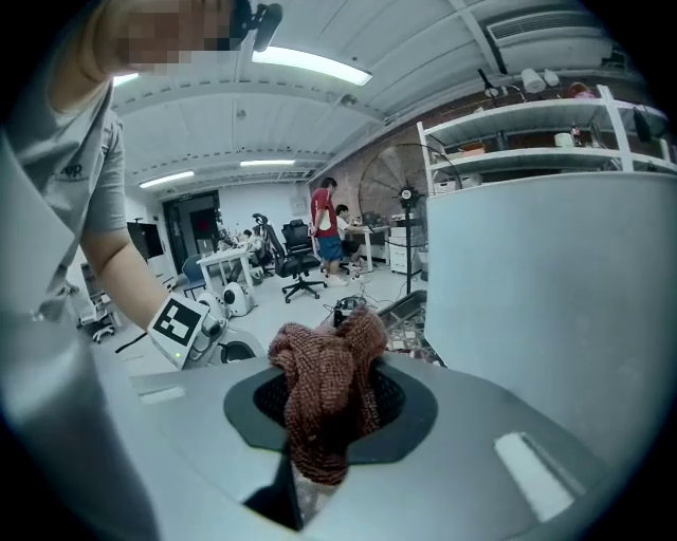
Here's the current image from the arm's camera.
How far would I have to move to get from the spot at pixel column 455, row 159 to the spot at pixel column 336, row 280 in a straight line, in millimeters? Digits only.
2175

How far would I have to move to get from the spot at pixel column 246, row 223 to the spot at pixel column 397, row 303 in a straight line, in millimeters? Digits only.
5443

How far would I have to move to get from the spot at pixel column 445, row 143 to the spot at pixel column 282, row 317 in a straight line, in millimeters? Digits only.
2946

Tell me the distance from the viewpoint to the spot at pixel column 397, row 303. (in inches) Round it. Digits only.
16

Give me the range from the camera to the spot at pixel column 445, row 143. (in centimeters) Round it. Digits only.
150

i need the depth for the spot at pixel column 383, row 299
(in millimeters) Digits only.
1811

